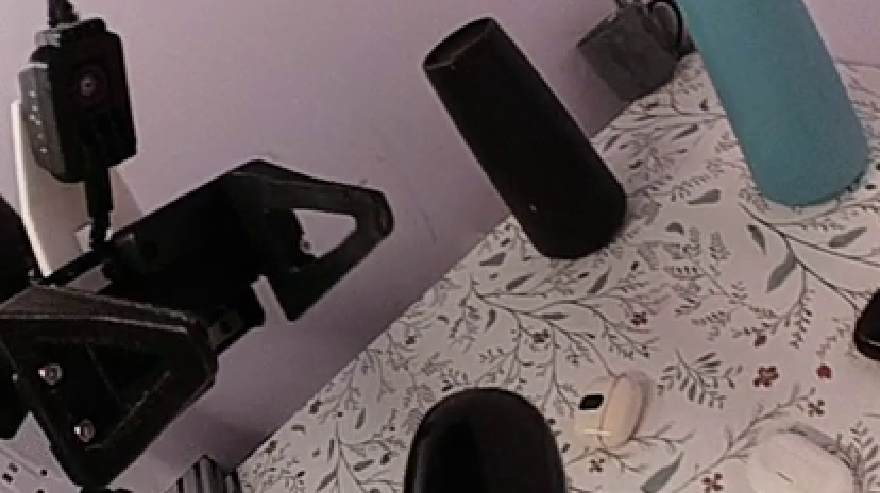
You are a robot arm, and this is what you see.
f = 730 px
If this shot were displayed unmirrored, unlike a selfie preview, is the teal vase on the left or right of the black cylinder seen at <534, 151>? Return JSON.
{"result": "right"}

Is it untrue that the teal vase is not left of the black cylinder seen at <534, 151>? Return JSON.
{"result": "no"}

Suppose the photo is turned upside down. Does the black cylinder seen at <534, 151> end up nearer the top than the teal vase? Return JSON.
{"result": "yes"}

